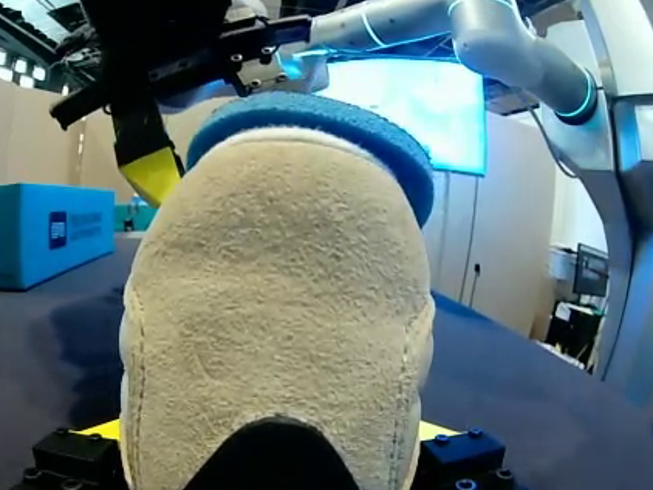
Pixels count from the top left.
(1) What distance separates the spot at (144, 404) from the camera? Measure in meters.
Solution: Around 0.056 meters
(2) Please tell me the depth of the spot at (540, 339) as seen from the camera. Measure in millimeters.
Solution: Around 2418 millimeters
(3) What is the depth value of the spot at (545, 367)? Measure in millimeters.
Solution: Around 268 millimeters
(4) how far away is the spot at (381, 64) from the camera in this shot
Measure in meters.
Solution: Around 1.665 meters
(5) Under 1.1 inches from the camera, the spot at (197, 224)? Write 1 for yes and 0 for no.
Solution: 0
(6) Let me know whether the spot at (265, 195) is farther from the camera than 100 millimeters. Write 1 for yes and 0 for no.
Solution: 0
